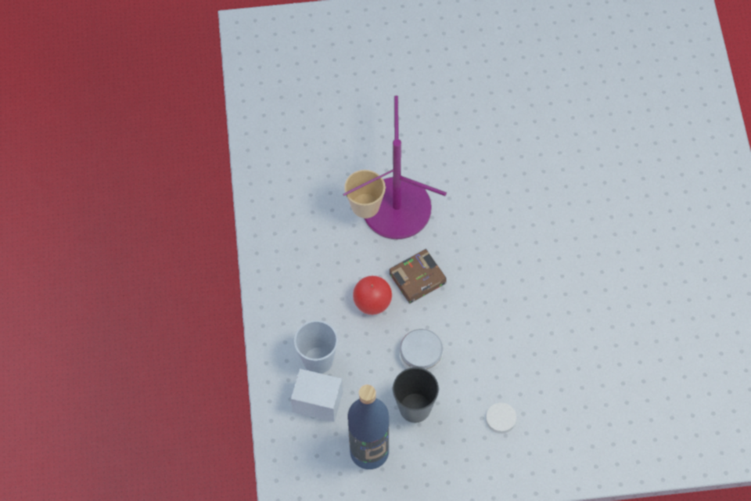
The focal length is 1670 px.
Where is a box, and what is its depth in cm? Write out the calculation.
Pixel: (418, 275)
Opposite edges: (398, 287), (437, 265)
Size in pixels = sqrt((437 - 398)**2 + (287 - 265)**2) = 45 px
Physical size ~ 9.2 cm
Depth = focal length * physical size / size in pixels = 1670 * 9.2 / 45 = 341.4 cm
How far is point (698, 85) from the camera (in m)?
3.567
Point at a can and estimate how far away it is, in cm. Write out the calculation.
Pixel: (421, 350)
Opposite edges: (400, 350), (442, 350)
Size in pixels = 442 - 400 = 42 px
Physical size ~ 8.2 cm
Depth = focal length * physical size / size in pixels = 1670 * 8.2 / 42 = 326.0 cm
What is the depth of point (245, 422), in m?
4.233
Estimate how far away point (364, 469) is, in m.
3.188
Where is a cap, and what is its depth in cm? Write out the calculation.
Pixel: (501, 418)
Opposite edges: (501, 402), (501, 433)
Size in pixels = 433 - 402 = 31 px
Physical size ~ 6.0 cm
Depth = focal length * physical size / size in pixels = 1670 * 6.0 / 31 = 323.2 cm
